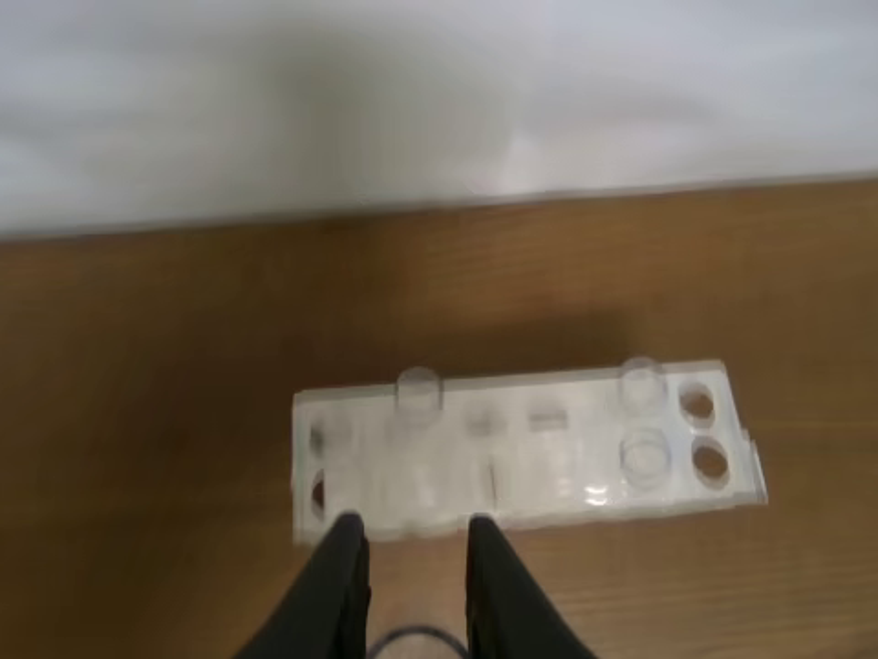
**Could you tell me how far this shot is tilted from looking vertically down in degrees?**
21 deg

